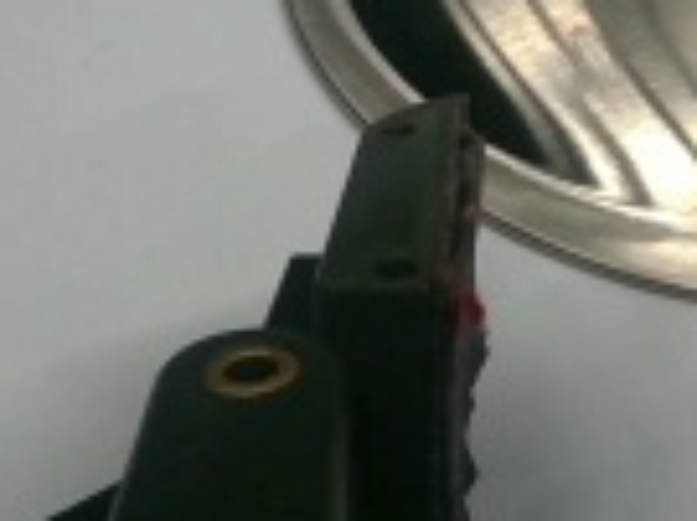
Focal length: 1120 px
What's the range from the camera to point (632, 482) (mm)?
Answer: Approx. 129 mm.
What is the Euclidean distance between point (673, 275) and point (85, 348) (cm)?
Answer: Approx. 7.4 cm.
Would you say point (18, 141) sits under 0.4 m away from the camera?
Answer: Yes.
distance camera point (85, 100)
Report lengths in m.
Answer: Approx. 0.165 m.
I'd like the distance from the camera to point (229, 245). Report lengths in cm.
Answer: Approx. 14.9 cm.
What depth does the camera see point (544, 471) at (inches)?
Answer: Approx. 5.1 in.
